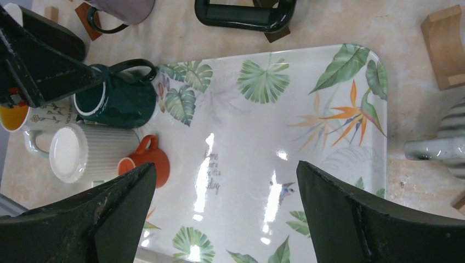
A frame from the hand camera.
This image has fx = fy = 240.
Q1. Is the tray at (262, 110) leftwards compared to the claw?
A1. nope

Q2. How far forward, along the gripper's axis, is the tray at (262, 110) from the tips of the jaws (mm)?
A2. 146 millimeters more.

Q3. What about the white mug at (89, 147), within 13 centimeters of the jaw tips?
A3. nope

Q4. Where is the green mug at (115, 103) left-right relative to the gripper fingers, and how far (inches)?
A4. Close to 6.2 inches left.

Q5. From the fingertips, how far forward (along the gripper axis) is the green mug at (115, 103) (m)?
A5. That'd be 0.162 meters.

